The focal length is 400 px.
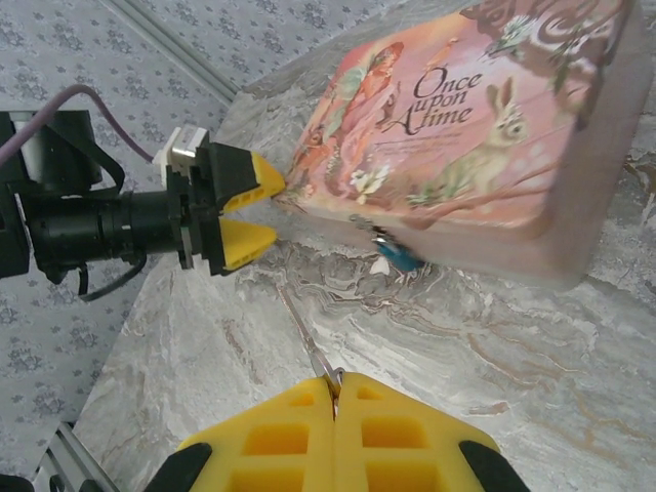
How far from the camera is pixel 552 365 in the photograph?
0.752 ft

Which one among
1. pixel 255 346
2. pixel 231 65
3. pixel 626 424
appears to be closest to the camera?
pixel 626 424

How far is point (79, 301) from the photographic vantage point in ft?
2.20

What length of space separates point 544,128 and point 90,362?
758 mm

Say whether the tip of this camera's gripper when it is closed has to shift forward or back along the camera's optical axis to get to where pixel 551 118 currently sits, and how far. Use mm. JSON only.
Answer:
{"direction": "forward", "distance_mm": 83}

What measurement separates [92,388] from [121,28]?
658 millimetres

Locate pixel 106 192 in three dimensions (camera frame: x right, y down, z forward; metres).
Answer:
(-0.176, -0.042, 0.312)

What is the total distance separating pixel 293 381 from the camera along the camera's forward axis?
35.9cm

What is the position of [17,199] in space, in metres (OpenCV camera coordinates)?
(-0.216, -0.032, 0.274)

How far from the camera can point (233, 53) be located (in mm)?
769

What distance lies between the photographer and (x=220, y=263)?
0.38 meters

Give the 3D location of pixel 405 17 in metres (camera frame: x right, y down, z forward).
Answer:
(0.098, -0.298, 0.520)

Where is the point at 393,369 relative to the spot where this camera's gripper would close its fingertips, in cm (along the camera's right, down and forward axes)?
(4.6, 5.7, 20.5)

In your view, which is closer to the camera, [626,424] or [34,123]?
[626,424]

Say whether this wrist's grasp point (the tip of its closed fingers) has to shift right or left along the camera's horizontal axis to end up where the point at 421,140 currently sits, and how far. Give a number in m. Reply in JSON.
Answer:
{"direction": "right", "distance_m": 0.053}

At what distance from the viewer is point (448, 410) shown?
0.26 metres

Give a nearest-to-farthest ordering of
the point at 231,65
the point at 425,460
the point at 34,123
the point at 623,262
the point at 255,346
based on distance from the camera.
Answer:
1. the point at 425,460
2. the point at 623,262
3. the point at 34,123
4. the point at 255,346
5. the point at 231,65

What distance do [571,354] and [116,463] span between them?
20.82 inches

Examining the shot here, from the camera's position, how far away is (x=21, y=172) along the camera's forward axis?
264mm

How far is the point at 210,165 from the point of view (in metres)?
0.32

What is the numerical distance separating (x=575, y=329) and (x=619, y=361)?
0.03 meters

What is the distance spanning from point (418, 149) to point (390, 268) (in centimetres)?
13.4

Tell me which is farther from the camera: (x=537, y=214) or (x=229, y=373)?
(x=229, y=373)

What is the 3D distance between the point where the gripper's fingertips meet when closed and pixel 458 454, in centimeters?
3.9

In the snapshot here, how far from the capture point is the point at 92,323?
0.69m

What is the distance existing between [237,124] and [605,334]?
0.69m

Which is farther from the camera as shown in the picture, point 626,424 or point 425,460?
point 626,424
